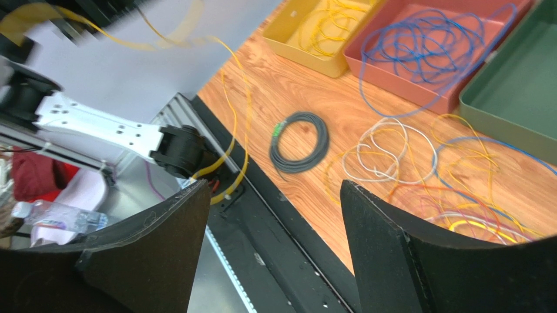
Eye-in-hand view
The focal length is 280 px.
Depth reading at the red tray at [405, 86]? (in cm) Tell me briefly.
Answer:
42.6 cm or so.
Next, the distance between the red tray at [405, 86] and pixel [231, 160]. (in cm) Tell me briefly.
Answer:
That's roughly 36.0 cm.
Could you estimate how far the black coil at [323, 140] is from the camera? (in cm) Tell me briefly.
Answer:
I'd estimate 49.9 cm.
